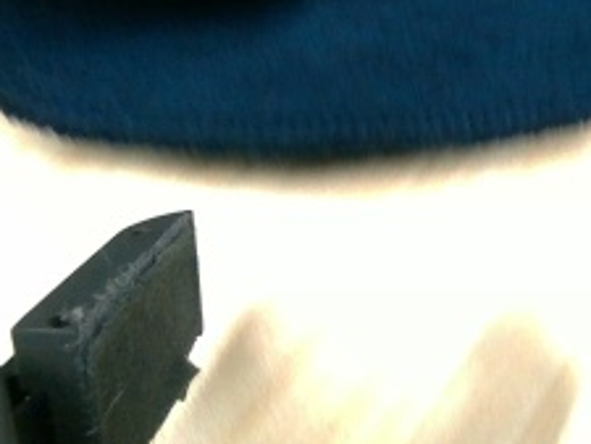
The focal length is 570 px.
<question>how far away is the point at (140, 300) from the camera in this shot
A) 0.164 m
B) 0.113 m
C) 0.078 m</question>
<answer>C)</answer>
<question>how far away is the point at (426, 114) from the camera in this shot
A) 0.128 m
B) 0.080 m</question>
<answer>A)</answer>
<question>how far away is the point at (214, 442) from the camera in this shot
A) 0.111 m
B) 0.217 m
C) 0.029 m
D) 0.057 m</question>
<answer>A)</answer>
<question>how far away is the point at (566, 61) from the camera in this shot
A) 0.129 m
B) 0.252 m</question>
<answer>A)</answer>
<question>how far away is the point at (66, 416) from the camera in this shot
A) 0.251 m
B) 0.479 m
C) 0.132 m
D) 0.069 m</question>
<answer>D)</answer>
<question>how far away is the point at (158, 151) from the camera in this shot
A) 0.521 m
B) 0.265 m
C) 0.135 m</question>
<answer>C)</answer>
